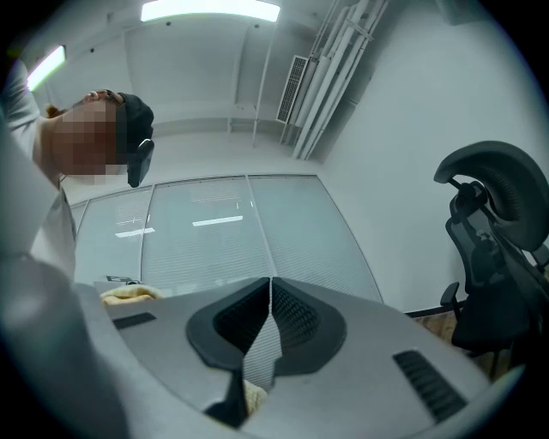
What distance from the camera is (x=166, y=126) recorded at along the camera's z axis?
1.529m

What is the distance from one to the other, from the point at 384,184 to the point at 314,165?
3.865ft

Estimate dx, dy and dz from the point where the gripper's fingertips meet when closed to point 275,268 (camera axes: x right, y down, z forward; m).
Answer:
(0.019, 0.377, 0.943)

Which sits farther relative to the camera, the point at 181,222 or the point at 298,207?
the point at 298,207

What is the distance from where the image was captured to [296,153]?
193.8 centimetres

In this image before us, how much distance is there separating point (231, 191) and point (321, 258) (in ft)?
3.849

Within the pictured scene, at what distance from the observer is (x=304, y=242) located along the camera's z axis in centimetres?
125.6

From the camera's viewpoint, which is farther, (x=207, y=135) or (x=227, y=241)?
(x=207, y=135)

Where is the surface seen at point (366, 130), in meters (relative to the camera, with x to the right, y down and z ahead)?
(1.161, -1.094, 1.249)

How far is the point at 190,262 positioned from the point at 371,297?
1.767 m

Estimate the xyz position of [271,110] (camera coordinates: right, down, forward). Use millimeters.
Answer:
(-46, -1775, 1787)

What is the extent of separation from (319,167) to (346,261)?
1.546 m

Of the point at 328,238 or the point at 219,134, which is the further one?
the point at 219,134

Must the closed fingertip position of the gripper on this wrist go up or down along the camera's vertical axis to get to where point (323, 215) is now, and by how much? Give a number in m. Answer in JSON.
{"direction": "up", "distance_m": 0.077}

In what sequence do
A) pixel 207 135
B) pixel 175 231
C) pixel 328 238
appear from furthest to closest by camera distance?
pixel 207 135 → pixel 328 238 → pixel 175 231

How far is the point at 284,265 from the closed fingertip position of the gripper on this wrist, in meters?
1.048

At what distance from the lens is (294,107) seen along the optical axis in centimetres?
141.1

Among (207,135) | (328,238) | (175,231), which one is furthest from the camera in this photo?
(207,135)

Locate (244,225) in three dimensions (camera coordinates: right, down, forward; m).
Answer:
(-0.285, 0.070, 1.205)

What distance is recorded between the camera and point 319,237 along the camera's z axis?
1.328 metres

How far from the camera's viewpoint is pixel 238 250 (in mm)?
1063

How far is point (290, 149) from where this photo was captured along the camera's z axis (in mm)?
2152

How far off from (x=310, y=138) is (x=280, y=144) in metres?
0.629

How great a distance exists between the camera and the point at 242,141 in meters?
1.951

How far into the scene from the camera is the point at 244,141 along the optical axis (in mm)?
1975

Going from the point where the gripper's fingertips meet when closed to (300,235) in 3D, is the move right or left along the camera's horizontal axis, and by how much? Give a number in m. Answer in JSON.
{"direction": "right", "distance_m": 0.272}

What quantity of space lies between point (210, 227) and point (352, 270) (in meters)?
1.473
